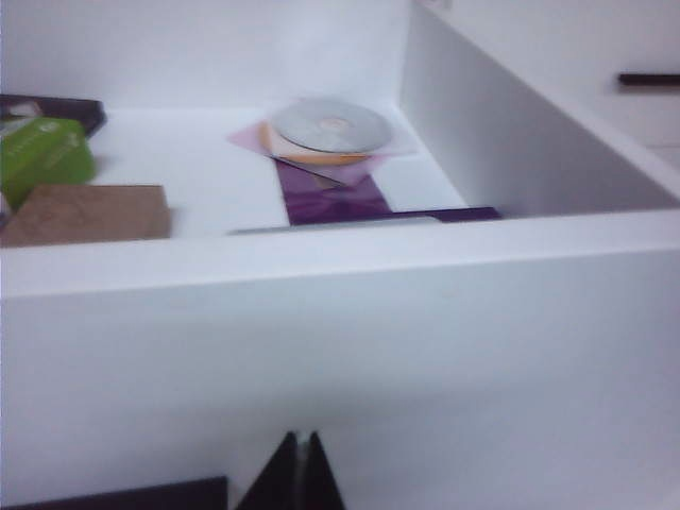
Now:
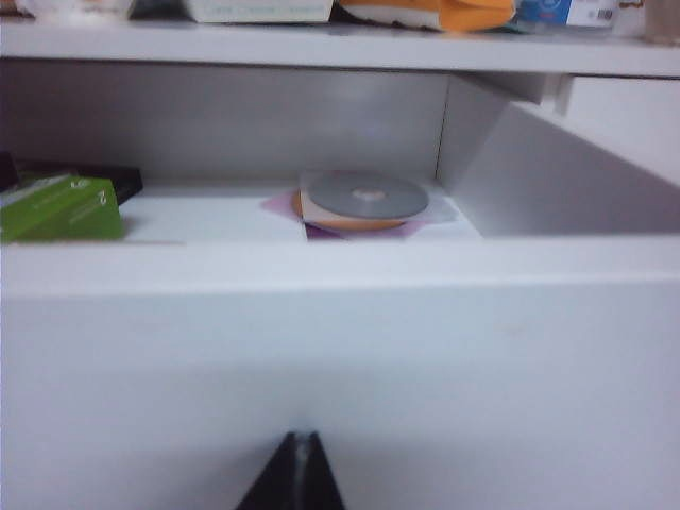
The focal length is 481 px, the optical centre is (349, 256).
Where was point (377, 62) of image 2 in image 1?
out of view
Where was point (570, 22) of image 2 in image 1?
out of view
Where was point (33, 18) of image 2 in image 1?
out of view
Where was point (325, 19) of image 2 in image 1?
out of view
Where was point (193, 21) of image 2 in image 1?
out of view
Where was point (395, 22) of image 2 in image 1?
out of view
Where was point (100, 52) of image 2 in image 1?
out of view
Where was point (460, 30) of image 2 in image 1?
out of view
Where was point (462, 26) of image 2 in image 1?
out of view
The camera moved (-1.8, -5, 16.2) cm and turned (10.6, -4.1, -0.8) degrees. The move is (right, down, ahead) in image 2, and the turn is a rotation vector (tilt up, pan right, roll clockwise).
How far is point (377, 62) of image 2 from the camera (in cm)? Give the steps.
In image 1: out of view, so can't triangulate
Estimated depth ~ 32.3 cm
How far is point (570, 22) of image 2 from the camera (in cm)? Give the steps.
In image 1: out of view, so can't triangulate
Estimated depth ~ 42.0 cm
